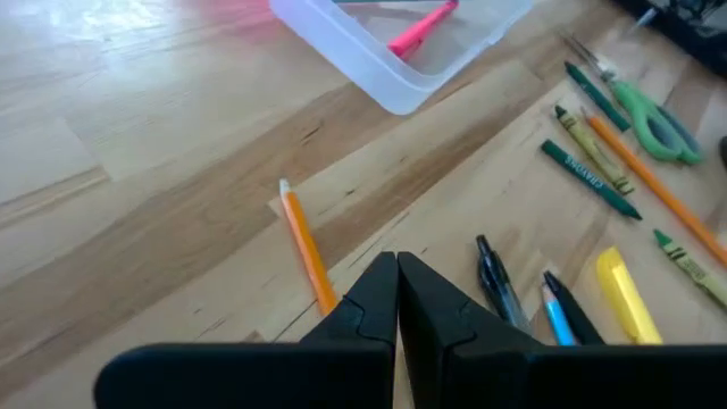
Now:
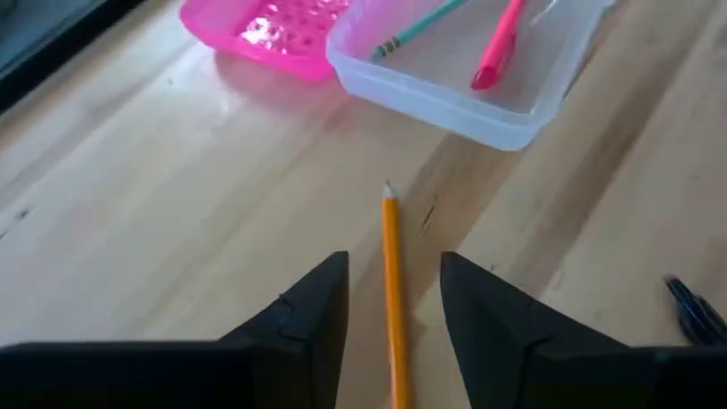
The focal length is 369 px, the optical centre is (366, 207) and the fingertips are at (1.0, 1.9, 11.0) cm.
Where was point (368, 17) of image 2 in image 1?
out of view
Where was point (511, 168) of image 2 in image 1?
[391, 127]
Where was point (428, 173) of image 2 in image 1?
[323, 102]
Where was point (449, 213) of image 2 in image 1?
[329, 138]
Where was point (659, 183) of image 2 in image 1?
[490, 177]
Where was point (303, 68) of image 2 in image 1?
out of view
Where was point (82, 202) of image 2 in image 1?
out of view
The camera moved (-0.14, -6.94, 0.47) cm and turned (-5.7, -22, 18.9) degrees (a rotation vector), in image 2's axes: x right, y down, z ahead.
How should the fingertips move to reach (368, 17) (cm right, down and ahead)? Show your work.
In image 1: out of view, so can't triangulate
Depth ≈ 24.7 cm
Right of the camera = (x − centre x) × depth ÷ focal length = (368 − 366) × 24.7 ÷ 369 = 0.1 cm
Down from the camera = (y − centre y) × depth ÷ focal length = (17 − 207) × 24.7 ÷ 369 = -12.7 cm
Offset = (right, down, depth) − fingertips = (0.1, -12.7, 24.7) − (1.0, 1.9, 11.0) = (-0.9, -14.6, 13.7) cm
If I closed now, would that point be between the fingertips? no
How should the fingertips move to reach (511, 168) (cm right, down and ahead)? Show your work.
In image 1: (391, 127)
Lens distortion: small
Corrected for the turn = (391, 127) rotated by (5.7, 22, -18.9) degrees = (506, 49)
Disparity in y = 49 − 168 = -119 px
Pixels from centre = 49 − 207 = -158 px
Depth = (focal length × move down − pixels from centre × move ahead) ÷ disparity = (369 × (-6.94) − (-158) × 0.47) ÷ (-119) = (-2560.86 − (-74.26)) ÷ (-119) = -2486.6 ÷ (-119) = 20.9 cm
Right of the camera = (x − centre x) × depth ÷ focal length = (511 − 366) × 20.9 ÷ 369 = 8.2 cm
Down from the camera = (y − centre y) × depth ÷ focal length = (168 − 207) × 20.9 ÷ 369 = -2.2 cm
Offset = (right, down, depth) − fingertips = (8.2, -2.2, 20.9) − (1.0, 1.9, 11.0) = (7.2, -4.1, 9.9) cm
If I closed now, would that point be between the fingertips? no
